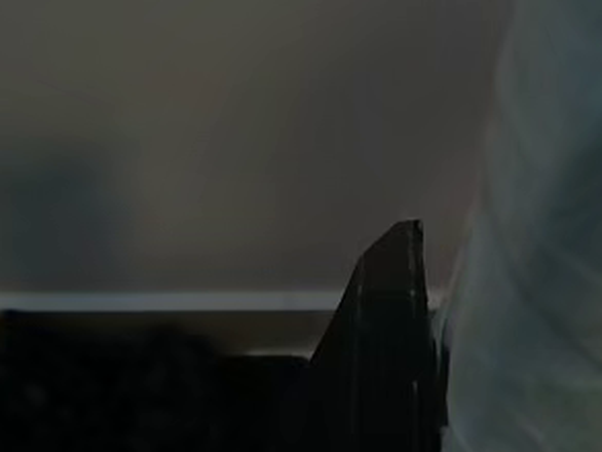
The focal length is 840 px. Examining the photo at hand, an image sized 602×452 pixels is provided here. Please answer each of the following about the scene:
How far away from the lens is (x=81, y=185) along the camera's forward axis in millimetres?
541

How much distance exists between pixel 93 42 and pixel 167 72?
0.134 feet

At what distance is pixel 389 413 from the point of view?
0.068 meters

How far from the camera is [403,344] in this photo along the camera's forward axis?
0.238 ft

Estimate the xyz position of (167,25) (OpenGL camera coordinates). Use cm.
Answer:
(-6.7, 10.1, -42.8)

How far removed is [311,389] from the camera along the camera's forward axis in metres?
0.076

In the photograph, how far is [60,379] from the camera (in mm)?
620

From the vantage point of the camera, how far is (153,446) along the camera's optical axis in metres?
0.637

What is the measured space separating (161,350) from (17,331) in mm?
102

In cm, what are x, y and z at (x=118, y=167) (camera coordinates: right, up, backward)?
(-11.1, 3.6, -52.8)

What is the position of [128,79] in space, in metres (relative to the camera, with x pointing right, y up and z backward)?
(-0.092, 0.079, -0.462)

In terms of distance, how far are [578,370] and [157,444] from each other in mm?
613

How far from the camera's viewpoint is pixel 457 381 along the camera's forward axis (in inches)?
2.38

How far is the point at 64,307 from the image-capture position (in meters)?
0.662

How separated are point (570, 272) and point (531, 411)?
1.0cm

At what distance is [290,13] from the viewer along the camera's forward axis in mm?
421
